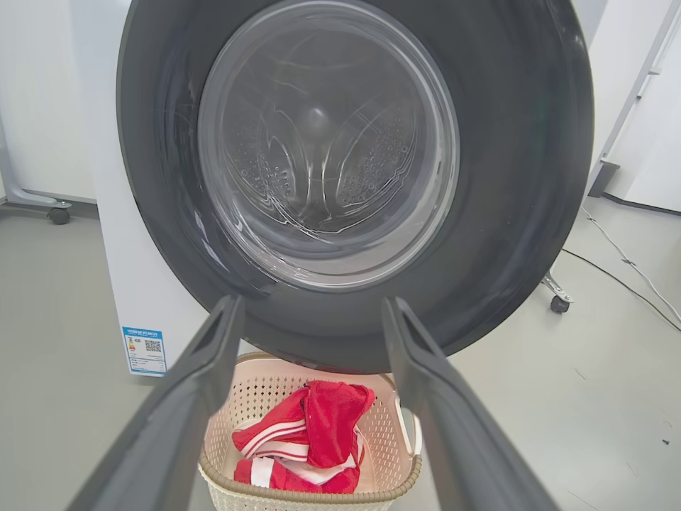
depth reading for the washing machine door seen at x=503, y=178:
11.6 inches
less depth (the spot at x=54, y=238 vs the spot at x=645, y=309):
The spot at x=54, y=238
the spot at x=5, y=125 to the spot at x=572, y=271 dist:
80.8 inches
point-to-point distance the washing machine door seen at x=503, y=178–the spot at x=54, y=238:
47.0 inches
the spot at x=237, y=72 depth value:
15.6 inches
